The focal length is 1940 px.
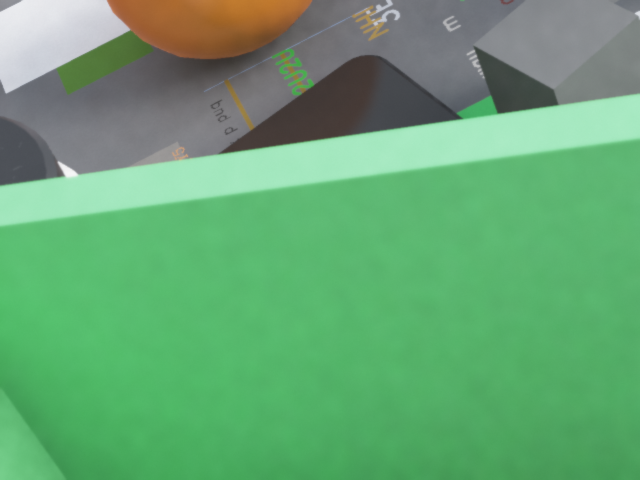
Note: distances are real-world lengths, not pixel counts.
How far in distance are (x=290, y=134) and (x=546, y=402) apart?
234 millimetres

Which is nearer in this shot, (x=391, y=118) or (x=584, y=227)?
(x=584, y=227)

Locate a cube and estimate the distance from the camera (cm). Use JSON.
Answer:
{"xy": [561, 54], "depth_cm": 55.9}

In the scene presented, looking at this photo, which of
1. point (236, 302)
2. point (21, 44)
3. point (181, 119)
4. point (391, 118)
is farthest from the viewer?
point (21, 44)

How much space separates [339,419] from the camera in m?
0.410

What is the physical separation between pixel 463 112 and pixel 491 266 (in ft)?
0.804

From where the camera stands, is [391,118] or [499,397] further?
[391,118]

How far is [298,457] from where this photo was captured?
423 millimetres

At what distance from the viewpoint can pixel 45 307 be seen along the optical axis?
0.393 meters

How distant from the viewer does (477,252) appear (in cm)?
36.4

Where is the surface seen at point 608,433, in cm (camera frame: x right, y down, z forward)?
(6.0, 4.0, 40.2)

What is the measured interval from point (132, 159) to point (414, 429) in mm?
257

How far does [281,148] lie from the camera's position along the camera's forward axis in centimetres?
36.4

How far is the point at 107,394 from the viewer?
414mm

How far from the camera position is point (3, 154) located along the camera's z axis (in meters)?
0.486

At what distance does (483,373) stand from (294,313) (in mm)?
41

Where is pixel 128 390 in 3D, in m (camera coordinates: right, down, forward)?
(-0.041, 0.032, 0.412)

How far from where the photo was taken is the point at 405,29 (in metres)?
0.643
